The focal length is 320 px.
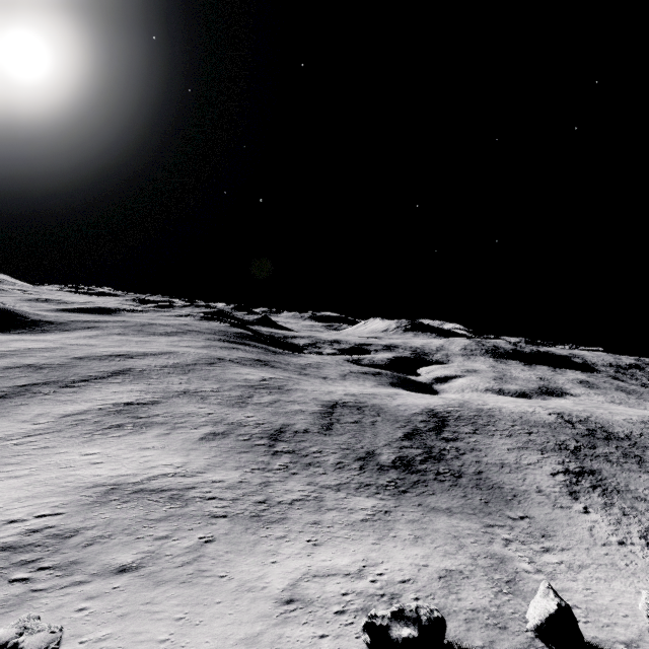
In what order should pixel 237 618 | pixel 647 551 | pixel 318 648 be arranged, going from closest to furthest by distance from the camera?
1. pixel 318 648
2. pixel 237 618
3. pixel 647 551

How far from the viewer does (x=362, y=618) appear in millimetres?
14711

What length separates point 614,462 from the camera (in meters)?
46.4

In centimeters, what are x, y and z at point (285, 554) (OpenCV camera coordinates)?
(-227, 1337, 1889)

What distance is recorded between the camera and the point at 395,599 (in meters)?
16.5

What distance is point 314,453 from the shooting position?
37.4 m

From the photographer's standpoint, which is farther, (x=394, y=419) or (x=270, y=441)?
(x=394, y=419)

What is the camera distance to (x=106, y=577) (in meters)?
15.0

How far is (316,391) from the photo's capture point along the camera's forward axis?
6562 centimetres

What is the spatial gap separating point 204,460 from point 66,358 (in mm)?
62319

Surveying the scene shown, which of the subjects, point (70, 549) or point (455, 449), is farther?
point (455, 449)

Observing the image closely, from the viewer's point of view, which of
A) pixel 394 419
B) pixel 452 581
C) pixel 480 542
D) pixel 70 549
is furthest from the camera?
pixel 394 419

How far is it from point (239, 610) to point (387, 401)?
177ft

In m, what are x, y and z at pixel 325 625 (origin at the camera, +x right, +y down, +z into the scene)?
(0.02, 12.87, 13.89)

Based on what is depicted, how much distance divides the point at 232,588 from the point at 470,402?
7098cm

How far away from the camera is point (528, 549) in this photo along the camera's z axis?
25.8 m

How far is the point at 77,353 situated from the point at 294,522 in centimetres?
8009

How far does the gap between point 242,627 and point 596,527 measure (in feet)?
112

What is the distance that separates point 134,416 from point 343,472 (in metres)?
28.9

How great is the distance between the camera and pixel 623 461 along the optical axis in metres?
47.1

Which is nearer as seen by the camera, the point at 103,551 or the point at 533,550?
the point at 103,551

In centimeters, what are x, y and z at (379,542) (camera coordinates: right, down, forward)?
(385, 1514, 2259)

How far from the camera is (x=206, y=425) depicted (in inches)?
1638
